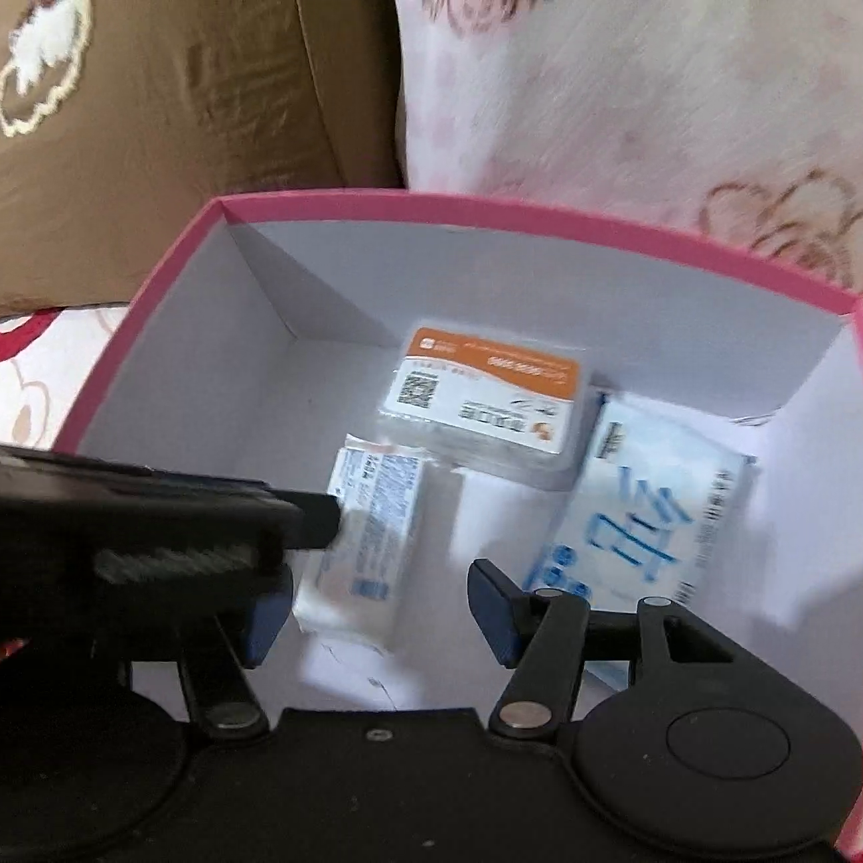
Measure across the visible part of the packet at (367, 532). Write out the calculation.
Real size ≈ 8.1 cm
Opposite edges: (339, 636), (389, 453)
Apparent size = √((389 - 339)² + (636 - 453)²) = 190 px
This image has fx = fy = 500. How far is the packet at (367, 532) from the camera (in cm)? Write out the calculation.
Distance from the camera = focal length × real size / apparent size = 500 × 8.1 / 190 = 21.3 cm
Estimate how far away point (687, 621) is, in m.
0.078
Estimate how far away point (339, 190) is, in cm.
17.4
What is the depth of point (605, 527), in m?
0.180
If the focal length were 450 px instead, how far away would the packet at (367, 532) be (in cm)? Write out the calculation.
Distance from the camera = focal length × real size / apparent size = 450 × 8.1 / 190 = 19.2 cm
